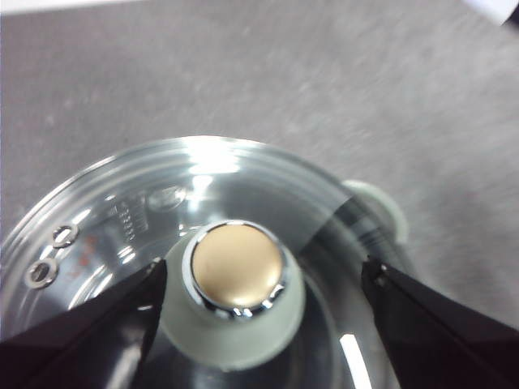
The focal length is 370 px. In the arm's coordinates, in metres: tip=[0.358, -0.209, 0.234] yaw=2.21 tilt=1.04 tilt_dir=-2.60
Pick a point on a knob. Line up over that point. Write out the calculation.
Knob: at (236, 284)
Where the gripper would land: (255, 299)
Error right in the picture ≈ -0.008 m
Error up in the picture ≈ 0.006 m
Picture right, in the arm's axes = (cos(yaw), sin(yaw)) = (cos(2.21), sin(2.21)) = (-0.597, 0.803)
Picture up, in the arm's axes = (-sin(yaw), cos(yaw)) = (-0.803, -0.597)
Move = error right × picture right + error up × picture up = -0.008 × (-0.597, 0.803) + 0.006 × (-0.803, -0.597) = (0.000, -0.010) m
Target = tip + move = (0.358, -0.209) + (0.000, -0.010) = (0.358, -0.219) m
Length of the move = √(0.000² + (-0.010)²) = 0.010 m
Lined up before the move (within 0.02 m)? 0.010 < 0.02, so yes
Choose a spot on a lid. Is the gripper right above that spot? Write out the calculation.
Lid: at (122, 211)
Where the gripper would land: (255, 299)
Error right in the picture ≈ -0.082 m
Error up in the picture ≈ 0.083 m
Picture right, in the arm's axes = (cos(yaw), sin(yaw)) = (cos(2.21), sin(2.21)) = (-0.597, 0.803)
Picture up, in the arm's axes = (-sin(yaw), cos(yaw)) = (-0.803, -0.597)
Move = error right × picture right + error up × picture up = -0.082 × (-0.597, 0.803) + 0.083 × (-0.803, -0.597) = (-0.018, -0.115) m
Target = tip + move = (0.358, -0.209) + (-0.018, -0.115) = (0.340, -0.324) m
Length of the move = √((-0.018)² + (-0.115)²) = 0.116 m
Lined up (within 0.02 m)? 0.116 ≥ 0.02, so no
